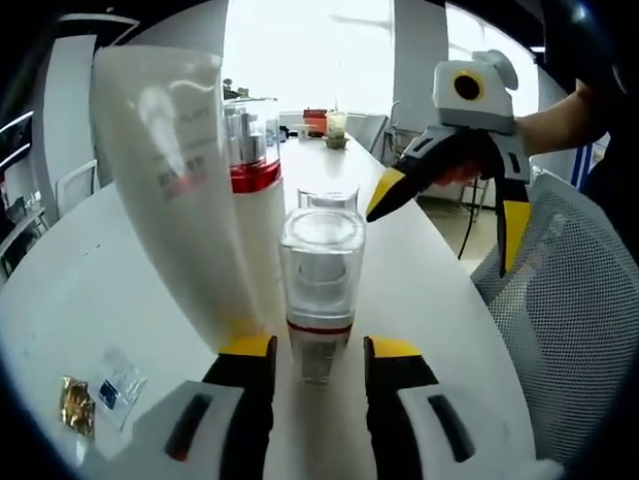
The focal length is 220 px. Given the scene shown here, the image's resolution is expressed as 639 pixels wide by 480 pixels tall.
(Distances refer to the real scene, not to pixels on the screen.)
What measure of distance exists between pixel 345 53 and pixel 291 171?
2.020 meters

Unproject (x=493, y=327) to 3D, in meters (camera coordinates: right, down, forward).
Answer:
(0.178, 0.091, 0.157)

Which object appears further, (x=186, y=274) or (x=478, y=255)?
(x=478, y=255)

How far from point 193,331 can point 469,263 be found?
183.4cm

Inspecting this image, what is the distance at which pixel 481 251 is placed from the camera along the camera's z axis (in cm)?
157.2

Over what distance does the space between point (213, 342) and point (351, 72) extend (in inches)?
94.45

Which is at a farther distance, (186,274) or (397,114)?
(397,114)

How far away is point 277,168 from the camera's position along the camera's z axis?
11.9cm

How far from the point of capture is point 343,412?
0.113 metres

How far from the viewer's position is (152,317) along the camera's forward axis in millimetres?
161

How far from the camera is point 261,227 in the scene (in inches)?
4.53

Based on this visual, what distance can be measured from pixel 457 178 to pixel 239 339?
0.721 feet

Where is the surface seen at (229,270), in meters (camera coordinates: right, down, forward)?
(-0.039, 0.013, 0.087)

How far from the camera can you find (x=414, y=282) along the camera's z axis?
0.221m

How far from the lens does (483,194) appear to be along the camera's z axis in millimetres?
1868

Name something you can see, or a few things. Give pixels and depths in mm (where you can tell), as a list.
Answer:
- red collar (255, 187): 106 mm
- small clear-capped bottle (322, 281)
- white mesh chair (579, 322)
- white table (78, 291)
- white tube (172, 178): 54 mm

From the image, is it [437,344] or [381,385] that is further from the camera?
[437,344]

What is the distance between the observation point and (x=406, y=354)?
7.8 centimetres
